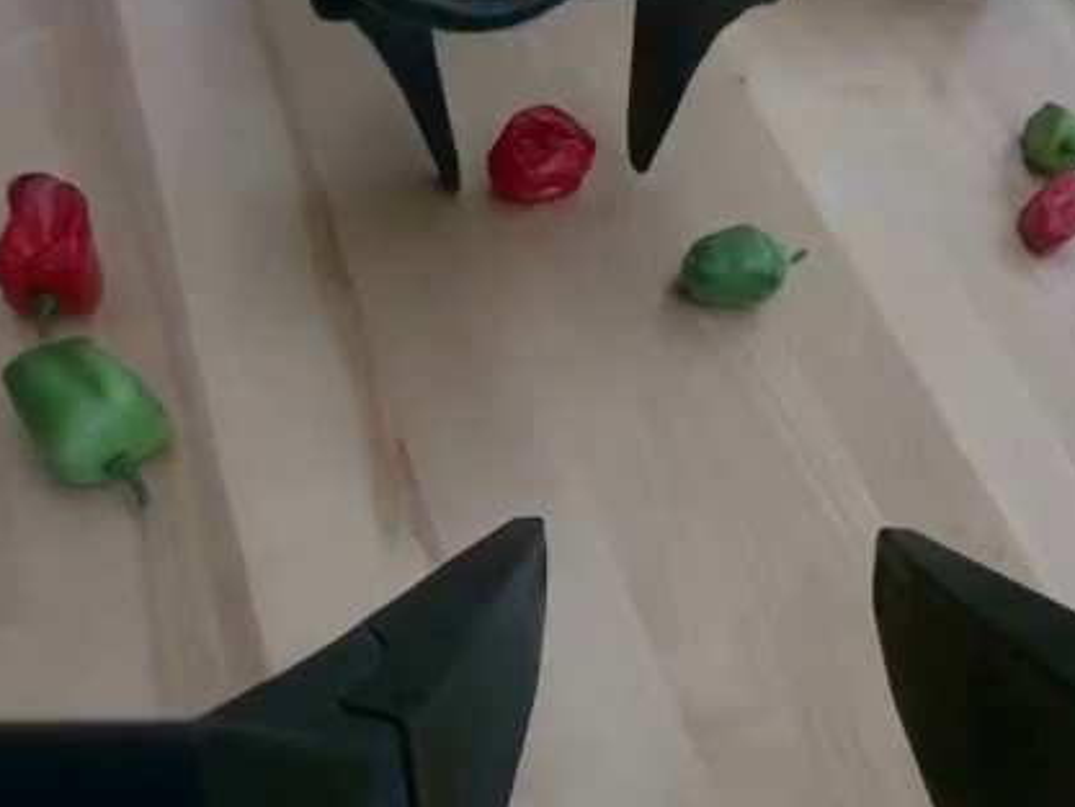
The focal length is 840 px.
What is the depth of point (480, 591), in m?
0.08
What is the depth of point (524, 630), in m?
0.09
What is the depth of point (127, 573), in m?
0.20
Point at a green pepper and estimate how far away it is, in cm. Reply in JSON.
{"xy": [88, 411], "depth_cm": 19.5}
